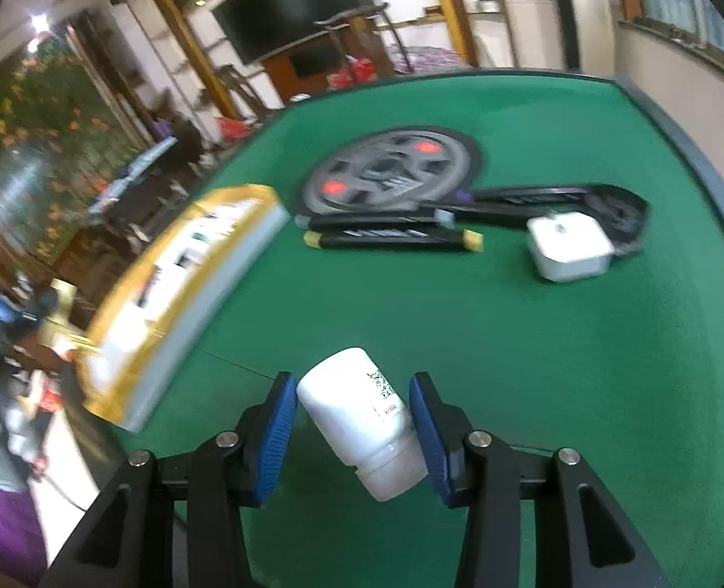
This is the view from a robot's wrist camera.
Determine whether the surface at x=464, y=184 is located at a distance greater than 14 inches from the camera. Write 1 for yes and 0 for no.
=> 0
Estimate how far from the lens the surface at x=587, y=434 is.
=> 12.2 centimeters
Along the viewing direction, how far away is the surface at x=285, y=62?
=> 195.3 centimeters
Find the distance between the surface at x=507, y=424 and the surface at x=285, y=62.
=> 277.7 centimeters
